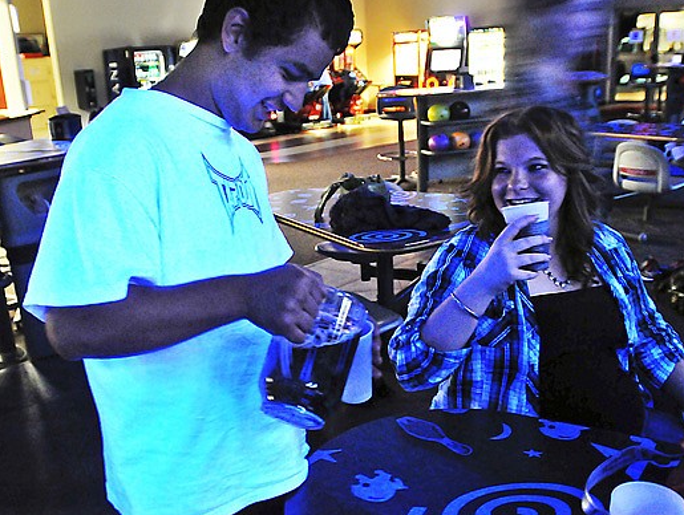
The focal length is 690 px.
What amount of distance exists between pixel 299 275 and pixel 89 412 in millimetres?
2706

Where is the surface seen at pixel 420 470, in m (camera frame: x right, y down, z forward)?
(0.14, 0.37, 1.20)

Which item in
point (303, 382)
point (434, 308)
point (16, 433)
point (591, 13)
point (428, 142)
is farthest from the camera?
point (428, 142)

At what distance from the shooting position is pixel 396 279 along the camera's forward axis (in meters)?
4.87

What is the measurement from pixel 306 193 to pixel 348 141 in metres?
7.95

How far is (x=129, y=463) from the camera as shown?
1.09 meters

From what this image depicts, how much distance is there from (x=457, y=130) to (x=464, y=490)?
6960 millimetres

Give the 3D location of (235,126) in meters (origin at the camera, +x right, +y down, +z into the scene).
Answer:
(-0.17, -0.21, 1.12)

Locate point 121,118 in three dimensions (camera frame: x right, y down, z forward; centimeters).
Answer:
(-31, -19, 97)

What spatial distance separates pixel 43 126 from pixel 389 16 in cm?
751

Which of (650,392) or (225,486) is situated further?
(650,392)

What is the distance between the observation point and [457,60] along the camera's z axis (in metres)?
11.9

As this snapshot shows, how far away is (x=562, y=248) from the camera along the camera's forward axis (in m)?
1.79

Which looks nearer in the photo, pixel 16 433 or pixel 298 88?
pixel 298 88

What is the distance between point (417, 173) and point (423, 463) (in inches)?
275

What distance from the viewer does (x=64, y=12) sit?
1124 cm

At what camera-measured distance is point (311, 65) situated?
106cm

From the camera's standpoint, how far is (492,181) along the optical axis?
5.76 ft

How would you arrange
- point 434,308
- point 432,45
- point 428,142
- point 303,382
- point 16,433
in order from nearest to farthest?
1. point 303,382
2. point 434,308
3. point 16,433
4. point 428,142
5. point 432,45

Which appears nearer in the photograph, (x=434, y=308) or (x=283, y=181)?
(x=434, y=308)

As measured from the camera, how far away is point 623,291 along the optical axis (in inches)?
67.9

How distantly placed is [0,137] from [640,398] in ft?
18.3

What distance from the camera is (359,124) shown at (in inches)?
566
